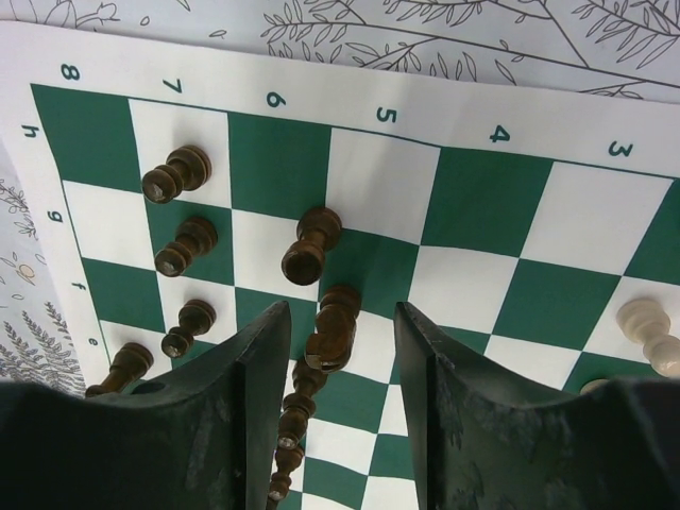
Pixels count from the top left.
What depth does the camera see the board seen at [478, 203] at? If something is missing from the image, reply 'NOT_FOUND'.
Depth: 145mm.

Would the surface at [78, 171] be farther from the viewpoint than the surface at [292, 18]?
Yes.

